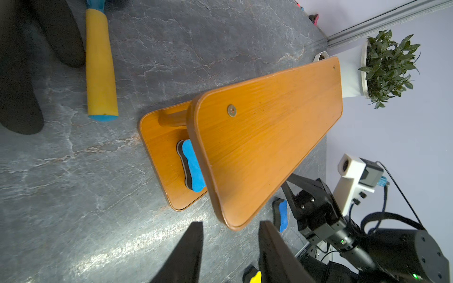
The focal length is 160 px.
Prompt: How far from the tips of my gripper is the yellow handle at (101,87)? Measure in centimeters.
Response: My estimate: 17.0 centimeters.

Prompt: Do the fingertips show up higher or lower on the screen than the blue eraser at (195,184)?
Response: The fingertips are lower in the frame.

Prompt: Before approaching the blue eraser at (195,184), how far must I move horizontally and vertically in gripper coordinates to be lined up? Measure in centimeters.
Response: Move the gripper 4.4 centimeters left and 6.1 centimeters down.

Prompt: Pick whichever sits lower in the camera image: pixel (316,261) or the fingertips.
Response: Pixel (316,261) is lower in the camera image.

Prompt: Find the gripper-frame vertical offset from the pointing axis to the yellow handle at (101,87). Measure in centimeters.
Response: Move the gripper 6.0 centimeters up.

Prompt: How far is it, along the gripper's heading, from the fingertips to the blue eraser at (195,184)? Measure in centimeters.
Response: 10.6 centimeters forward.

